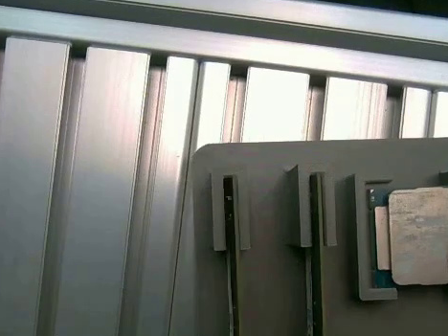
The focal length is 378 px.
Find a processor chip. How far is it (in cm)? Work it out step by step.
Location: (428, 233)
Edge pixels: (433, 188), (437, 284)
Size in the image = sqrt((437 - 433)^2 + (284 - 188)^2) = 96 px
Real size: about 4.3 cm
Depth = focal length * real size / size in the image = 378 * 4.3 / 96 = 16.9 cm
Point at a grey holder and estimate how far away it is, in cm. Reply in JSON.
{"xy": [267, 181], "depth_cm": 17.9}
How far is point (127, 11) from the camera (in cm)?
18.6
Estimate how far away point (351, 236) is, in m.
0.177
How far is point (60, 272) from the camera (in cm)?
18.4
